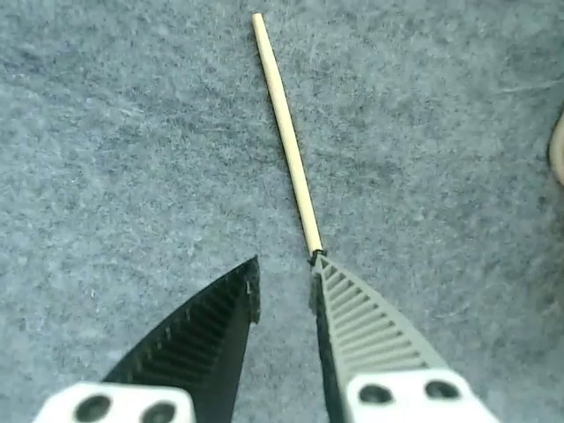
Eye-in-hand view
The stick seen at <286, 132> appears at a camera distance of 0.155 m.
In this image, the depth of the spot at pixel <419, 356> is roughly 0.085 m.
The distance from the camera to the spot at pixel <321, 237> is 0.164 m.
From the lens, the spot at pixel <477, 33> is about 0.154 m away.
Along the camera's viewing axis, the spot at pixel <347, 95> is 0.156 m out.
